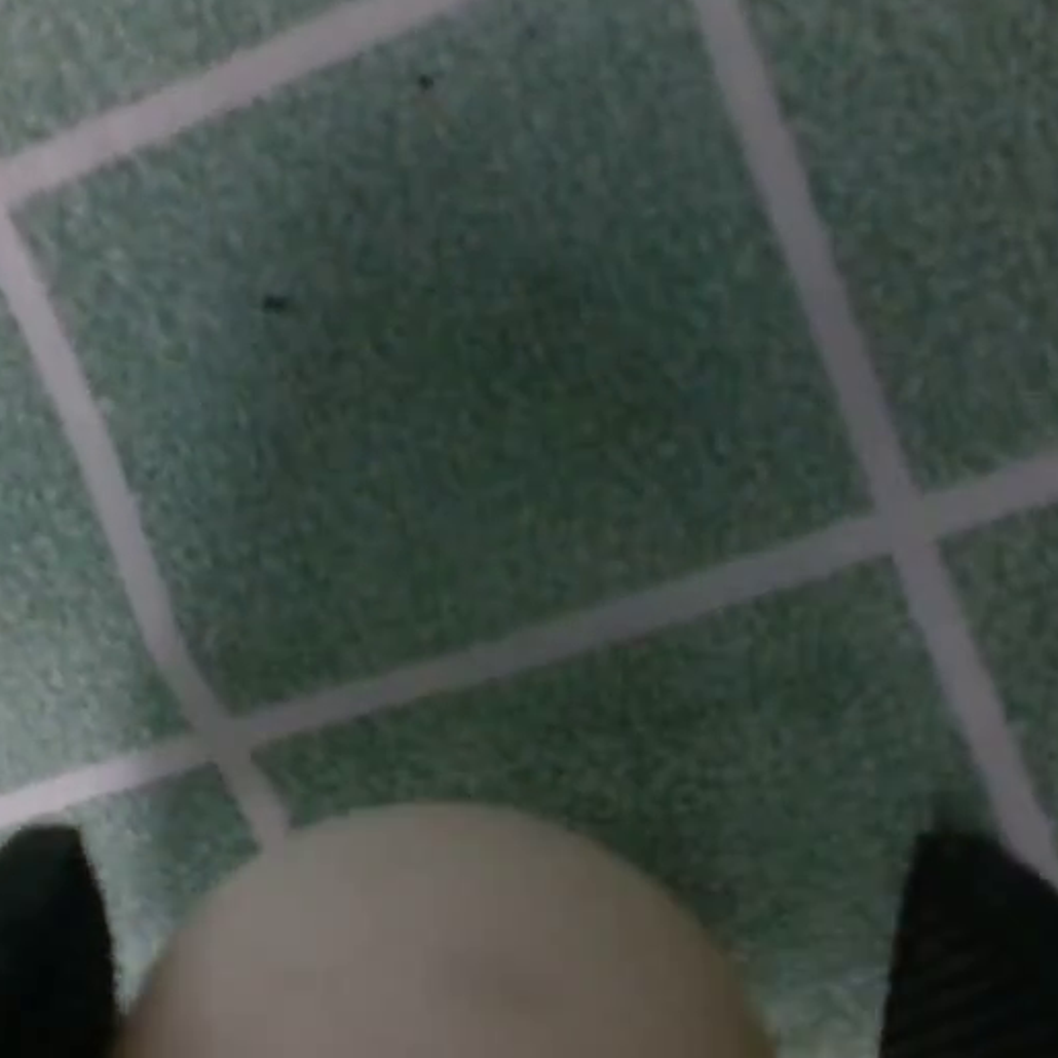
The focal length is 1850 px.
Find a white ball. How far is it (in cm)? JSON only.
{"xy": [442, 1042], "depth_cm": 9.3}
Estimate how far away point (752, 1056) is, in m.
0.103
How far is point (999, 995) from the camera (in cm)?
9.7
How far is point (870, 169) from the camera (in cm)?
11.1
